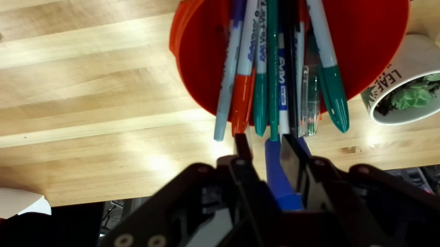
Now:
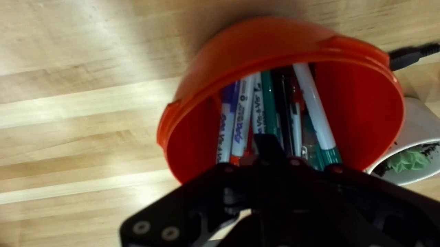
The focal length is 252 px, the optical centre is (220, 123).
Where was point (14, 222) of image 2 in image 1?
[43, 163]
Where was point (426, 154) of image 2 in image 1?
[431, 92]
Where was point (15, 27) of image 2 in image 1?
out of view
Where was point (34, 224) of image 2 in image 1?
[61, 166]
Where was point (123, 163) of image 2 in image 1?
[141, 103]
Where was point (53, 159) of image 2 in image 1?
[77, 98]
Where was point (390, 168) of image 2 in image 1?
[394, 105]
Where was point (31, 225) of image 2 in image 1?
[59, 167]
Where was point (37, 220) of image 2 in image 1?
[64, 162]
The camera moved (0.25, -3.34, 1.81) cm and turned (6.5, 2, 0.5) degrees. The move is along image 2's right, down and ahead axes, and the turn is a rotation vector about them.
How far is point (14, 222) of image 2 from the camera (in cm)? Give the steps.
Match in image 1: (43, 163)
Lens distortion: small
Corrected for the turn = (43, 163) rotated by (-6.5, -2, -0.5) degrees = (25, 196)
Shift in y = 196 - 222 = -26 px
Pixels from centre = 196 - 123 = 73 px
Depth = (focal length · move down - pixels from centre · move ahead) / shift = (252 · (-3.34) - 73 · 1.81) / (-26) = (-841.68 - 132.13) / (-26) = -973.81 / (-26) = 37.5 cm
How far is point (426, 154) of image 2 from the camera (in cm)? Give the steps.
Match in image 1: (431, 92)
Lens distortion: small
Corrected for the turn = (431, 92) rotated by (-6.5, -2, -0.5) degrees = (415, 119)
Shift in y = 119 - 154 = -35 px
Pixels from centre = 119 - 123 = -4 px
Depth = (focal length · move down - pixels from centre · move ahead) / shift = (252 · (-3.34) - (-4) · 1.81) / (-35) = (-841.68 - (-7.24)) / (-35) = -834.44 / (-35) = 23.8 cm
